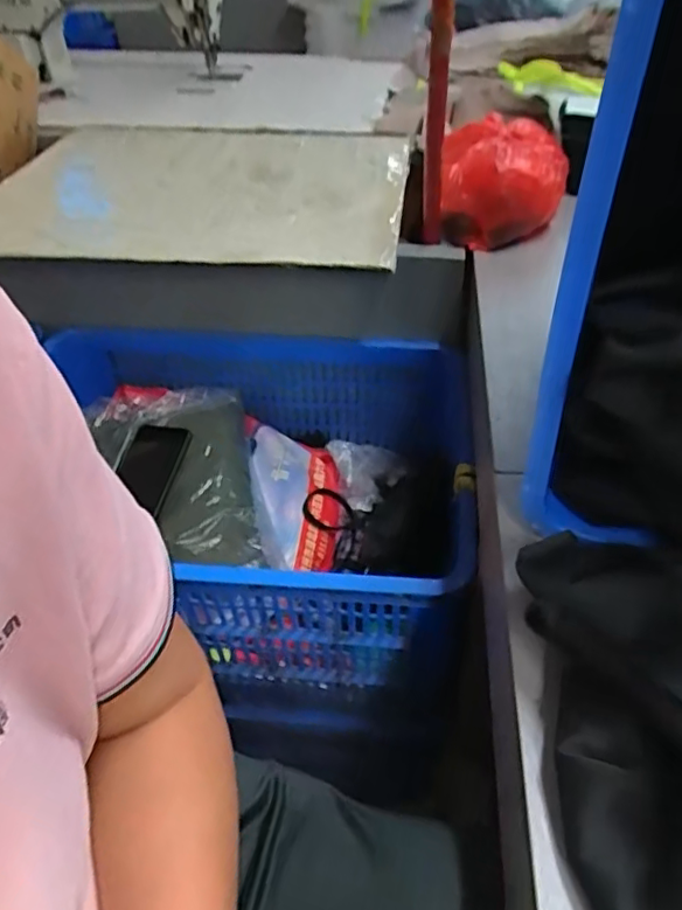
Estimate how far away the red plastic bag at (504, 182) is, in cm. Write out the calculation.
Endpoints: (497, 113), (497, 249)
Real size: about 18.8 cm
Apparent size = 249 - 113 = 136 px
Focal length: about 660 px
Distance = focal length * real size / apparent size = 660 * 18.8 / 136 = 91.2 cm
